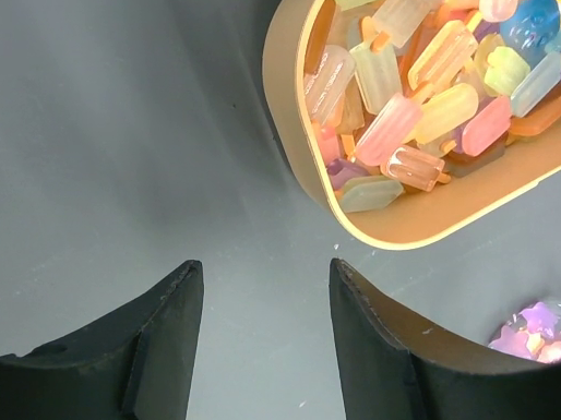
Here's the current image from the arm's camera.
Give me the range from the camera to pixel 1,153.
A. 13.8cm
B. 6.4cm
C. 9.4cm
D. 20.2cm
A
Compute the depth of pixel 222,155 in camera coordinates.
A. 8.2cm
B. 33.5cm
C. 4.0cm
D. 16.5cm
D
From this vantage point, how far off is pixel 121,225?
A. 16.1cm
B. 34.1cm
A
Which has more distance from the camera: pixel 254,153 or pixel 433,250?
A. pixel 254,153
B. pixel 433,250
B
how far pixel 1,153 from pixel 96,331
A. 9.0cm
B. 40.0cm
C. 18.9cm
A
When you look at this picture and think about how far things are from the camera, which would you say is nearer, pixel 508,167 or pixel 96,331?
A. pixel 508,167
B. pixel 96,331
B
